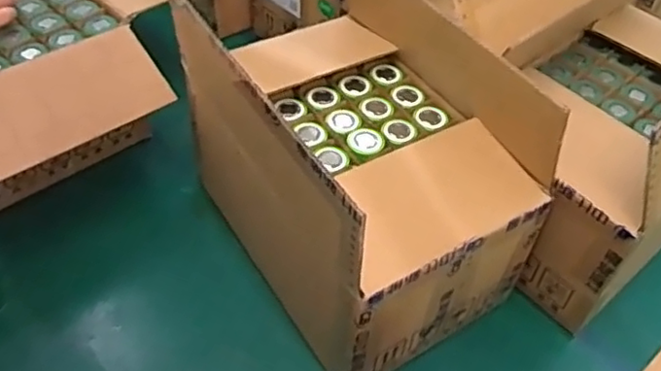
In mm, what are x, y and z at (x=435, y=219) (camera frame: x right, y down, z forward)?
(80, 25, 473)

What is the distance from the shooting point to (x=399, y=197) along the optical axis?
1.581 feet

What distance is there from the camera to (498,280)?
1.816ft

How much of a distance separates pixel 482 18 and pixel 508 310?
27.9cm

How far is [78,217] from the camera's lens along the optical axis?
669mm

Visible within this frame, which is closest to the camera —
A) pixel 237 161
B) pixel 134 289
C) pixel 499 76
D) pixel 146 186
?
pixel 499 76

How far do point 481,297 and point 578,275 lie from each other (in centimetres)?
8.7

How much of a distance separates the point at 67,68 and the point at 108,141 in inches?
4.91

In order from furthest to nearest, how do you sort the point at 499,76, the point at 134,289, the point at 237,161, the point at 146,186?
the point at 146,186
the point at 134,289
the point at 237,161
the point at 499,76

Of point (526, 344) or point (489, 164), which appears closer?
point (489, 164)

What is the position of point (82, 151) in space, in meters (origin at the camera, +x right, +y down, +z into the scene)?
(-0.268, -0.037, 0.686)

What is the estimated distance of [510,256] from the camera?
0.53 m

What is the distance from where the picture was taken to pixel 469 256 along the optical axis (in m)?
0.48

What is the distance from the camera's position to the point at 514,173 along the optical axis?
504 millimetres

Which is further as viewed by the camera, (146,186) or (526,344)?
(146,186)

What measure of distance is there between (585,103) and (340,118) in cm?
23.6

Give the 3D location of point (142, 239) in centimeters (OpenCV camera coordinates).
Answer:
(-19.0, 5.4, 64.5)

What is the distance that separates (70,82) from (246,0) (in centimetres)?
33.0

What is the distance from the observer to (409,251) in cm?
45.5

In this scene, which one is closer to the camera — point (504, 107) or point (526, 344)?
point (504, 107)

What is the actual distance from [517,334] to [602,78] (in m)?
0.27

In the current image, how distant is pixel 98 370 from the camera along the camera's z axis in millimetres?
557

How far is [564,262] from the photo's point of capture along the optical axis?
0.56m
